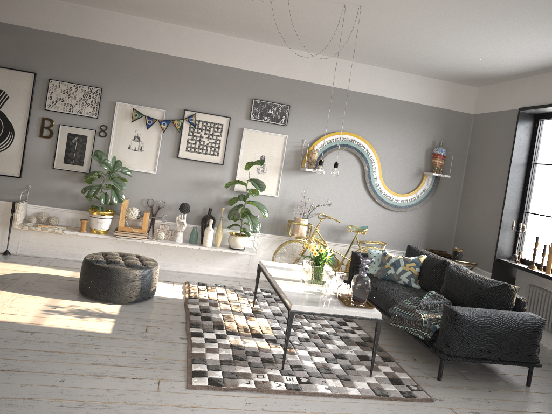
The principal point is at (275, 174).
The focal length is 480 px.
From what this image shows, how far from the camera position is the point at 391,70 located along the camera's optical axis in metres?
6.40

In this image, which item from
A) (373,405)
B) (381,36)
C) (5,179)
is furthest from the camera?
(5,179)

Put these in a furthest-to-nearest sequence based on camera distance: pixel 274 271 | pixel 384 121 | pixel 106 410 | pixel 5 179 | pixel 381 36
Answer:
pixel 384 121, pixel 5 179, pixel 381 36, pixel 274 271, pixel 106 410

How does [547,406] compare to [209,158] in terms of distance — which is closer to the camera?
[547,406]

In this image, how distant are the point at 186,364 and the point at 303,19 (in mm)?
3391

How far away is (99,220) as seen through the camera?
5.46 metres

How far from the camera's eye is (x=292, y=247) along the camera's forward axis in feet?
20.5

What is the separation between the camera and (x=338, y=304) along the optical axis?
3666 millimetres

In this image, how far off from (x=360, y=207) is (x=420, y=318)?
100 inches

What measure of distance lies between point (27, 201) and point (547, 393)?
5563 millimetres

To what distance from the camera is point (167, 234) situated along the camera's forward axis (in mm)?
5829

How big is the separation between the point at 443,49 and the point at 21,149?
4882 mm

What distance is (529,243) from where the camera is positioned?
5.84 m

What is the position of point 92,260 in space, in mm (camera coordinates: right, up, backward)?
(-1716, -809, -4473)

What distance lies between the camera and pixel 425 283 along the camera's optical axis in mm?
5129

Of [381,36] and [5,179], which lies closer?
[381,36]

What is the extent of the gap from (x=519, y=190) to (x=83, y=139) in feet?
17.3

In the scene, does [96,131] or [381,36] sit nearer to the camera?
[381,36]

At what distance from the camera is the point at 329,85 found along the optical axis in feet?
20.5

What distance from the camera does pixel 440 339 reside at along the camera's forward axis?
3.82 metres

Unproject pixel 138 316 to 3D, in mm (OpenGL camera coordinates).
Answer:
(-1197, -1241, -4161)

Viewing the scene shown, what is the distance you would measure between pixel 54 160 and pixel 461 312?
463cm

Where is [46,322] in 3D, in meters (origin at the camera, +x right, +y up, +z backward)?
(-1.80, -1.16, -3.74)
